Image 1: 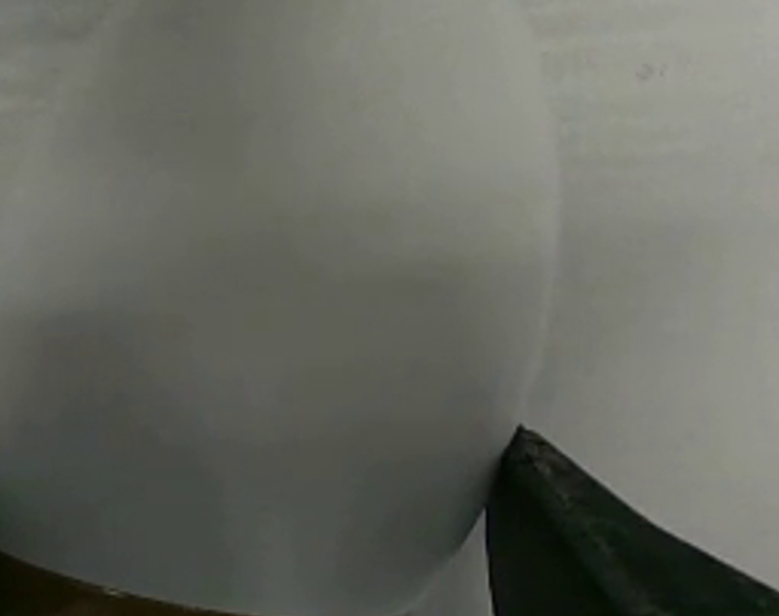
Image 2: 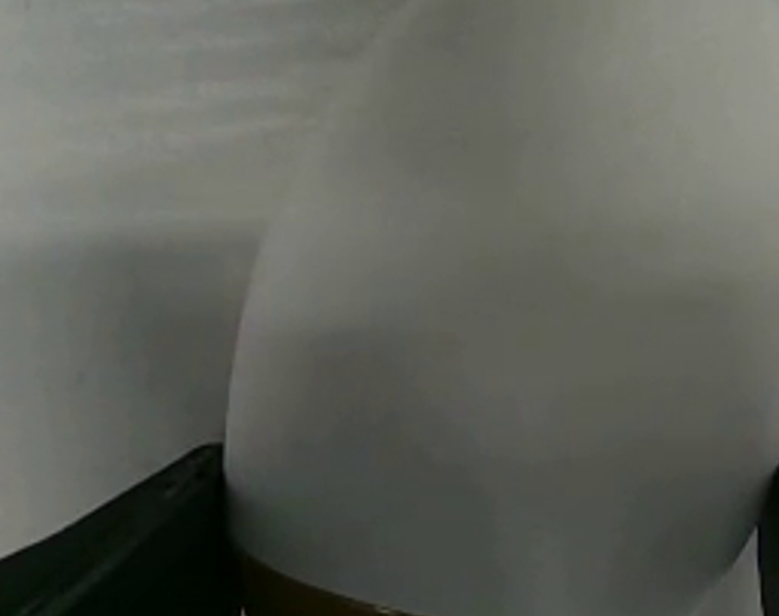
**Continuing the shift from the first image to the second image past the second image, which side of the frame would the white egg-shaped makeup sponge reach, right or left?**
right

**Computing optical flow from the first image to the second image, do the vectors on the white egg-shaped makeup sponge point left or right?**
right

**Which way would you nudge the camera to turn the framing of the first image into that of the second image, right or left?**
left

